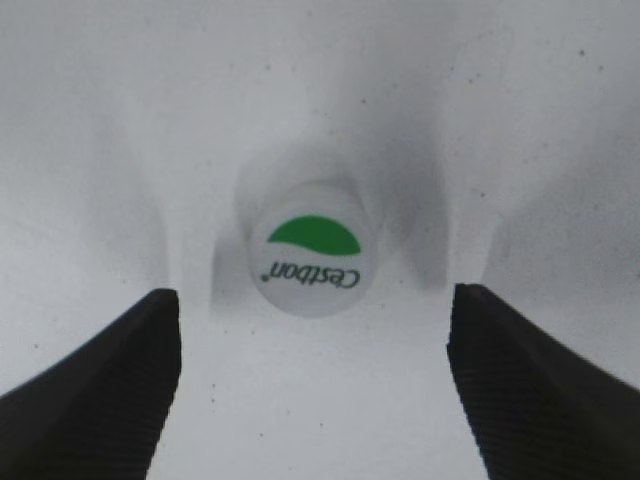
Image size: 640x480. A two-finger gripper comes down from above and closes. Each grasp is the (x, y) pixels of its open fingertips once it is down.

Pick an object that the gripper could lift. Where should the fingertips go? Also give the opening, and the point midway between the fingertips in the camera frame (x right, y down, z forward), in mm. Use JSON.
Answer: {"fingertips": [[203, 235], [420, 257]], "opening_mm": 52, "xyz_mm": [-2, 6, 118]}

